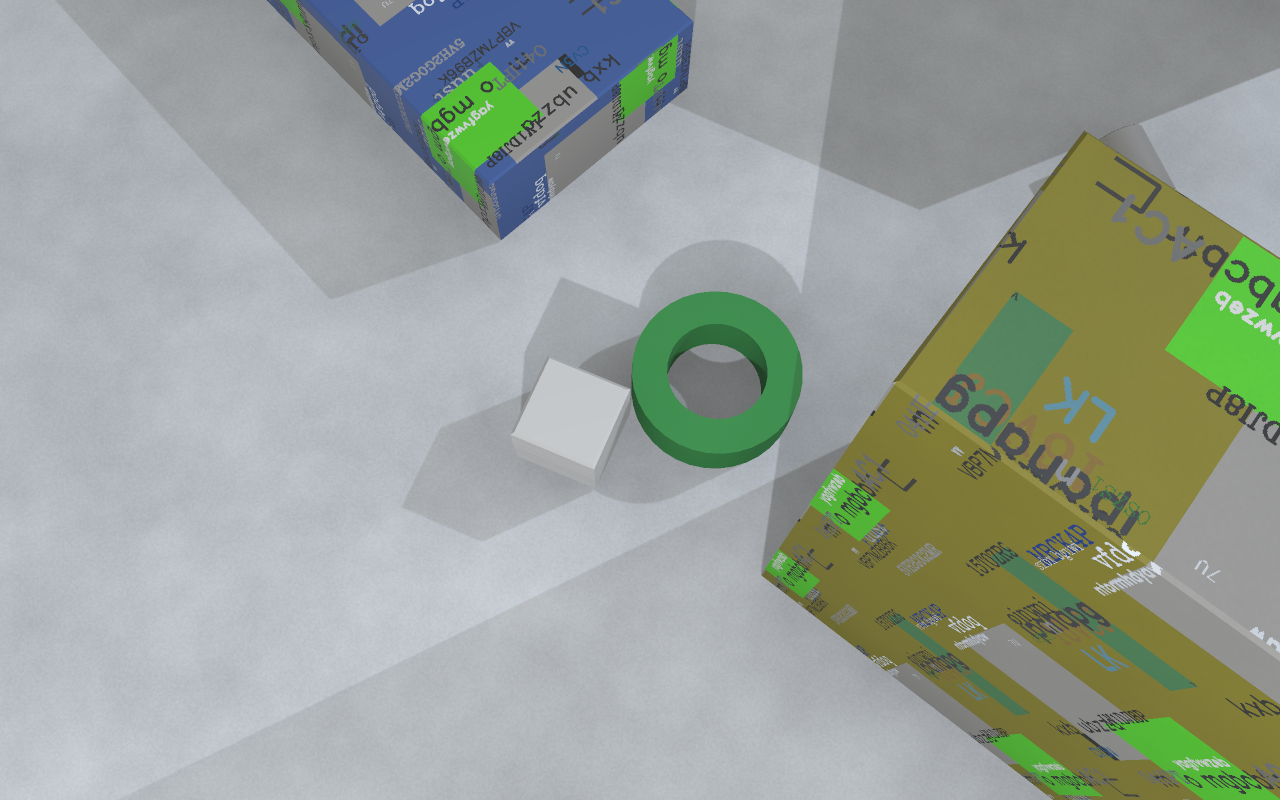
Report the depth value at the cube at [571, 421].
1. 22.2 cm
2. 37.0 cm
2
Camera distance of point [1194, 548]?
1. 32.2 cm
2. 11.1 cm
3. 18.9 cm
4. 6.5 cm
3
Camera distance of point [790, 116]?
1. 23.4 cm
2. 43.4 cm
2
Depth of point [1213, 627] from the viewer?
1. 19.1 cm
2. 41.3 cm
1
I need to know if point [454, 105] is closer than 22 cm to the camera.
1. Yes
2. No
2
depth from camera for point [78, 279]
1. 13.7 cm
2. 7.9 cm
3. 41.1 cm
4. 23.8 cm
3
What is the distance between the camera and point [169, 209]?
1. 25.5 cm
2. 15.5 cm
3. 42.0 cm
3
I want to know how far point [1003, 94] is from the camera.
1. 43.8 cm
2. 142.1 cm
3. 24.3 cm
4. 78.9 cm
1
